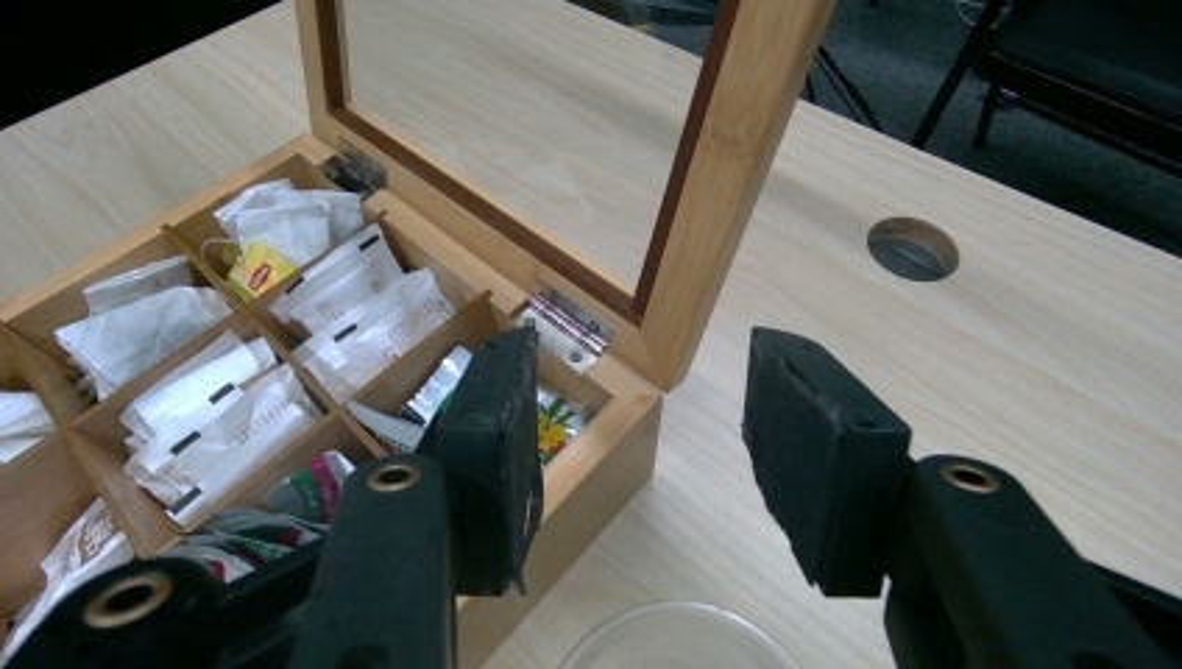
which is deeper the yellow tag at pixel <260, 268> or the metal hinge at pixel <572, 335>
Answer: My answer is the yellow tag.
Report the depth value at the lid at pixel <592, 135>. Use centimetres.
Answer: Depth: 19.9 cm.
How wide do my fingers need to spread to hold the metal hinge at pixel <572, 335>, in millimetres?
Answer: I'd put it at 19 mm.
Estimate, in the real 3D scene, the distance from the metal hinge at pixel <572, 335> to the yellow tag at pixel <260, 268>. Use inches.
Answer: The distance is about 5.8 in.
